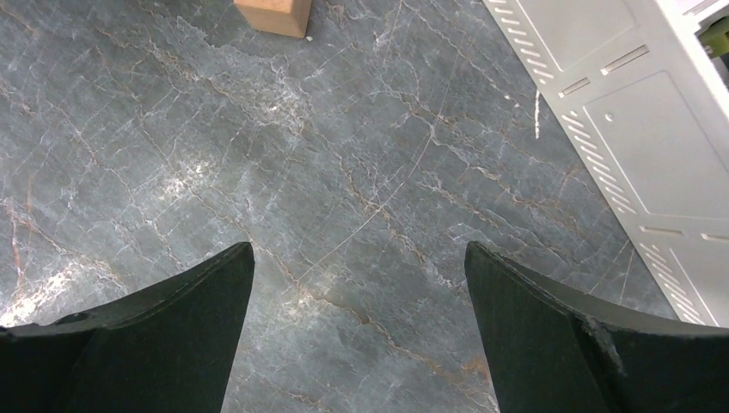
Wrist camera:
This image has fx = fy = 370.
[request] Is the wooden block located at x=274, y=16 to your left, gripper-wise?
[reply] yes
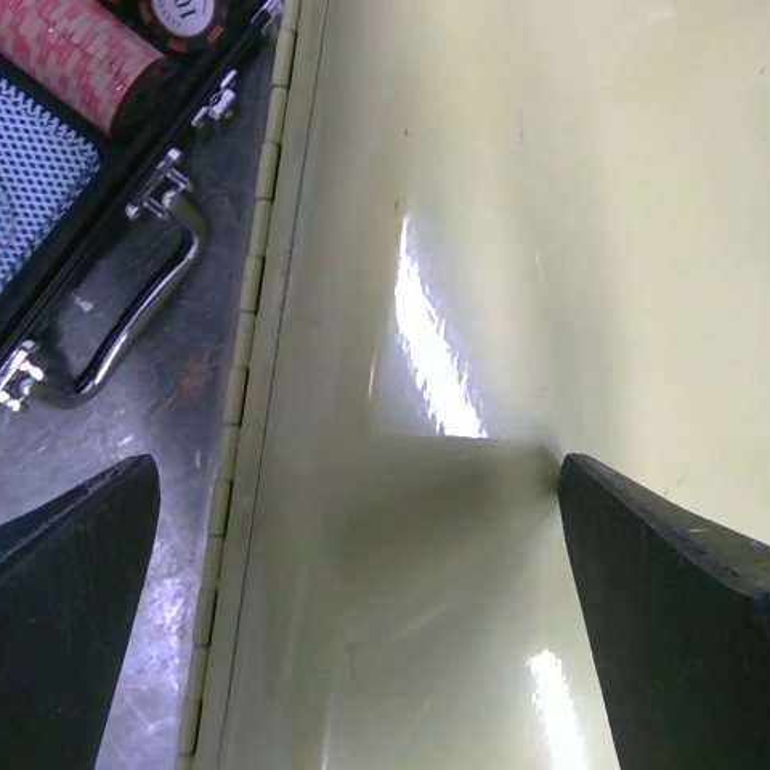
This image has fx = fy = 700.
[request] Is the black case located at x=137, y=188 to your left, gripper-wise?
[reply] yes
